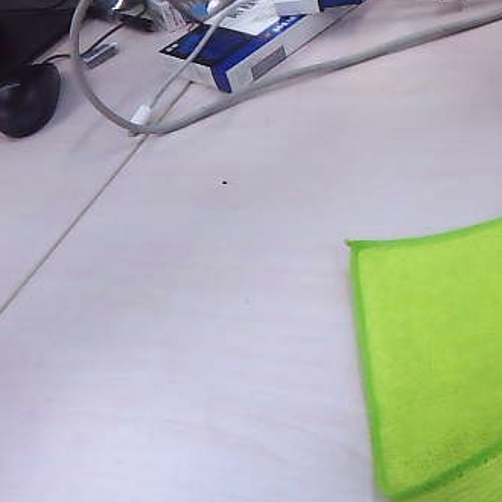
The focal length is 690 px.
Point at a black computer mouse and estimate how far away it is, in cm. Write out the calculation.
Position in the image: (23, 98)
Opposite edges: (11, 73), (42, 127)
Size in the image = sqrt((42 - 11)^2 + (127 - 73)^2) = 62 px
Actual size ≈ 5.6 cm
Depth = focal length * actual size / size in the image = 690 * 5.6 / 62 = 62.3 cm
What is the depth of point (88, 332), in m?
0.400
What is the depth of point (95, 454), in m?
0.336
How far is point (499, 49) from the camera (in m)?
0.523
